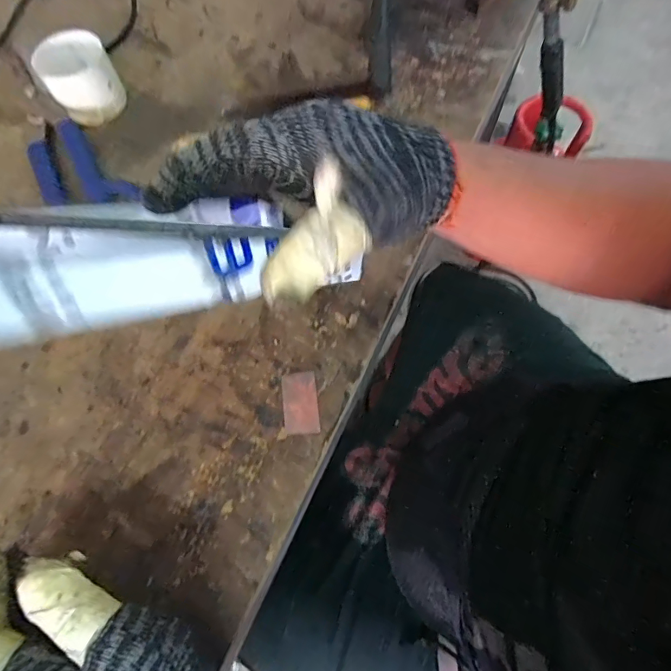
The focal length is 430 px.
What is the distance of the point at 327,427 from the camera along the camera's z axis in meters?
0.314

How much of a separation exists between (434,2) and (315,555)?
0.604 metres

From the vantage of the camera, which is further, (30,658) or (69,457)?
(69,457)

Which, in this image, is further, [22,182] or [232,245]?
[22,182]

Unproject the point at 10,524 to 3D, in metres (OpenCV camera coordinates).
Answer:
(-0.221, 0.128, 0.292)

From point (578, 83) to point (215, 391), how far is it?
1706 millimetres

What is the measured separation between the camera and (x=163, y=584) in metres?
0.275

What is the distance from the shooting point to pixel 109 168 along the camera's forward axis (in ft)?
1.353

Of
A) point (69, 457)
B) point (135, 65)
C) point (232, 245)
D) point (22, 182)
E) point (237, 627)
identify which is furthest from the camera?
point (135, 65)

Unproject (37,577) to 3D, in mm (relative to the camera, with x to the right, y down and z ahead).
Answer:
(-143, 116, 207)

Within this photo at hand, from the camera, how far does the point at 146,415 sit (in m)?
0.322

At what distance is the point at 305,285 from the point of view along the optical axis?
7.43 inches

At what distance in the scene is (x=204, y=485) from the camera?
30.2 centimetres

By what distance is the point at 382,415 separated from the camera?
1.727 feet

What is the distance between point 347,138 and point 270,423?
201mm

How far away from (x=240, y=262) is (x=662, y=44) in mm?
2132

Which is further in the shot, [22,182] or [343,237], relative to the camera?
[22,182]

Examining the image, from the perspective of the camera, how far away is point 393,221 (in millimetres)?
194

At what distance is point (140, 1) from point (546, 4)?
0.476 metres

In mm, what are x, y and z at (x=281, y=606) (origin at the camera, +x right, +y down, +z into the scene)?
(-52, 258, 411)

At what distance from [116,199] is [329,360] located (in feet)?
0.799

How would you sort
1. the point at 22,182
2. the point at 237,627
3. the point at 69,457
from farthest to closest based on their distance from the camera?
the point at 22,182
the point at 69,457
the point at 237,627

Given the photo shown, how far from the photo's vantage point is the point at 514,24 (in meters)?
0.473
